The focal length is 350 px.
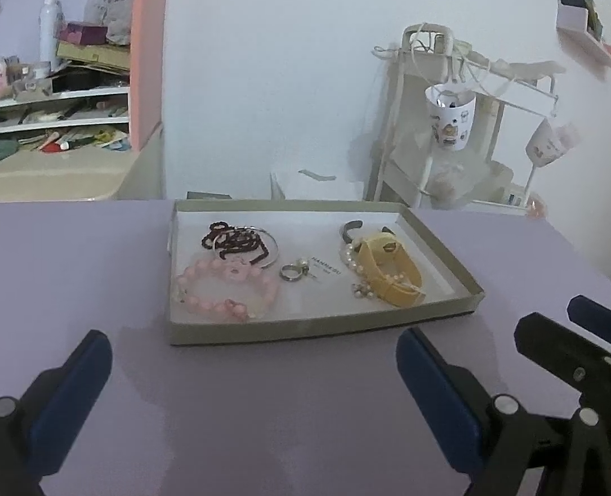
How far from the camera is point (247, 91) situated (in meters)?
0.781

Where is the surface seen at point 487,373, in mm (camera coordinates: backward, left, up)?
(-266, -167, -111)

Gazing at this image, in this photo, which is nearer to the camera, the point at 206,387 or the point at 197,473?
the point at 197,473

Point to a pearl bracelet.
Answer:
[389,273]

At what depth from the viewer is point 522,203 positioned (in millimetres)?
790

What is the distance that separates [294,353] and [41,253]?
0.900 ft

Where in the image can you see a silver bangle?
(240,240)

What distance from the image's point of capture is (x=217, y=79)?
2.453 ft

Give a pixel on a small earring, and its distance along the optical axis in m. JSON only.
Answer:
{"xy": [361, 290], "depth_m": 0.329}

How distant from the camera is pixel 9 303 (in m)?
0.220

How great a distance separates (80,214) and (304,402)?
0.337 meters

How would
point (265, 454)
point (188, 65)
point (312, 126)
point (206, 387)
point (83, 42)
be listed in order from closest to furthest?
1. point (265, 454)
2. point (206, 387)
3. point (83, 42)
4. point (188, 65)
5. point (312, 126)

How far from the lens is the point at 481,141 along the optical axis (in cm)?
96.2

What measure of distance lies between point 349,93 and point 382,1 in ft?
0.890

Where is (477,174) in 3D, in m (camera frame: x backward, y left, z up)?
(-0.653, -0.365, 0.149)

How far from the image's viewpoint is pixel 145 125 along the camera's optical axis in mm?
600

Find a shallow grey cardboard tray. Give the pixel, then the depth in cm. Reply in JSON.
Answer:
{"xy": [313, 328], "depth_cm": 26.3}

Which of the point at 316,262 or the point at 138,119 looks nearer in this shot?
the point at 316,262

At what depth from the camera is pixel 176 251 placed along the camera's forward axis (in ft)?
1.085

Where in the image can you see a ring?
(291,272)

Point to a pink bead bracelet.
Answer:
(226,290)

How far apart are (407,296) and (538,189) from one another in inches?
47.99

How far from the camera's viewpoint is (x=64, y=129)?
22.56 inches
